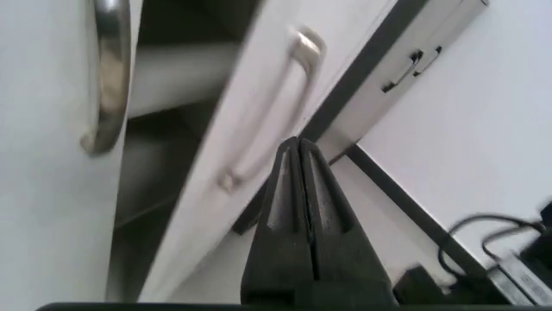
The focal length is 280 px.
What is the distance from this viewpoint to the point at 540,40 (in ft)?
2.446

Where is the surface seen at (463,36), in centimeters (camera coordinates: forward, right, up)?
(85.3, 59.5, 38.0)

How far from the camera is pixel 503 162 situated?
887 mm

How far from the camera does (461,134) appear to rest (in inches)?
36.59

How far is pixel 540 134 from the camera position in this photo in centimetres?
81.7

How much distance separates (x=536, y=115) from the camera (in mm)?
797

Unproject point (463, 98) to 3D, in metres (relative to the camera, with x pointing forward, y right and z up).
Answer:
(0.893, 0.620, 0.195)

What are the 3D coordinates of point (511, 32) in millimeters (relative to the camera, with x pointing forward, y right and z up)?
(782, 685, 361)

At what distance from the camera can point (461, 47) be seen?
2.826 feet

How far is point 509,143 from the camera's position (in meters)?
0.864

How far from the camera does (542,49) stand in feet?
2.477

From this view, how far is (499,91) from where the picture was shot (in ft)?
2.724
